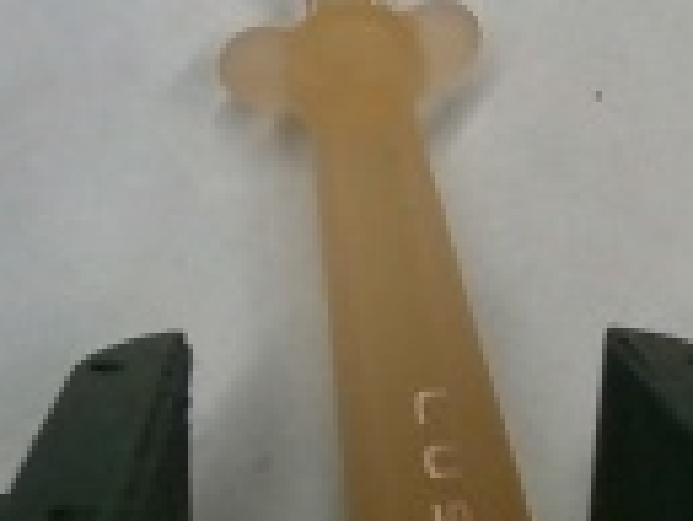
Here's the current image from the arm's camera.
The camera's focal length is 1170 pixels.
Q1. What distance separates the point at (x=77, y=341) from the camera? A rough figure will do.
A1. 5 inches.

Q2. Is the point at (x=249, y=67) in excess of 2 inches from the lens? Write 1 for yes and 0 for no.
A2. 1

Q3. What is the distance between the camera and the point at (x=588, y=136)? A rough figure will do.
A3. 5 inches.

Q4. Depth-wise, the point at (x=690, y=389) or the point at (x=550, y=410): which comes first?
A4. The point at (x=690, y=389).

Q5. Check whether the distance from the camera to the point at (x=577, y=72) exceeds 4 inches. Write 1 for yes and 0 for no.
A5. 1

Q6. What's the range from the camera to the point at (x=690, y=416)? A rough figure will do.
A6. 3 inches.

